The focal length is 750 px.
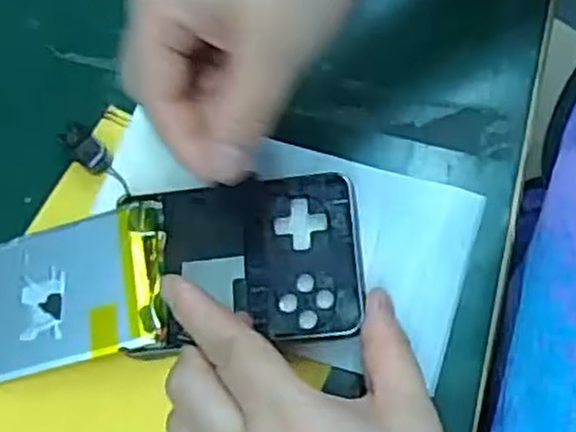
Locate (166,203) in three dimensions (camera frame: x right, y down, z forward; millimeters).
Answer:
(-54, -6, 340)

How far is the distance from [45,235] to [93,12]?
12.5 centimetres

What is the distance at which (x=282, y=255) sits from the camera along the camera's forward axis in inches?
13.09

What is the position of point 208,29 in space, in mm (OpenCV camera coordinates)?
(-28, -65, 265)

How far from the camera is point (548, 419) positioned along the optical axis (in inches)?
9.01

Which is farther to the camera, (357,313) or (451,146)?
(451,146)

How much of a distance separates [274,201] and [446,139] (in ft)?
0.291

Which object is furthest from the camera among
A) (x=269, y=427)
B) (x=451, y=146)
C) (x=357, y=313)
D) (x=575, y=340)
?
(x=451, y=146)

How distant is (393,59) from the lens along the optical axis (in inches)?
14.66

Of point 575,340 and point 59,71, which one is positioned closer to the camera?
point 575,340

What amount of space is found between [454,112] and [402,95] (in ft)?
0.087

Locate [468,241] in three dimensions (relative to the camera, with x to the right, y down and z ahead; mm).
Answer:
(81, 12, 334)

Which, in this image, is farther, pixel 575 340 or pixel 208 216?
pixel 208 216

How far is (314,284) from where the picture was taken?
32.8 cm

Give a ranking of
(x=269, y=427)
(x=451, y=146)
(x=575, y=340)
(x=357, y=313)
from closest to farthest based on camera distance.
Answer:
1. (x=575, y=340)
2. (x=269, y=427)
3. (x=357, y=313)
4. (x=451, y=146)

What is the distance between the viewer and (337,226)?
33.3cm

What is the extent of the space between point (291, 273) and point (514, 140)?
0.405 ft

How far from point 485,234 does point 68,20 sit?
236mm

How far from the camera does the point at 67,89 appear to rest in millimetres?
379

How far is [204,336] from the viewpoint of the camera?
0.917 ft

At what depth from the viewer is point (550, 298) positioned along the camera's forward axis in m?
0.245

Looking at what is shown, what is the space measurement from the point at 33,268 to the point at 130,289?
0.049m

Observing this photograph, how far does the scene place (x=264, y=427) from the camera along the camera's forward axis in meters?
0.255
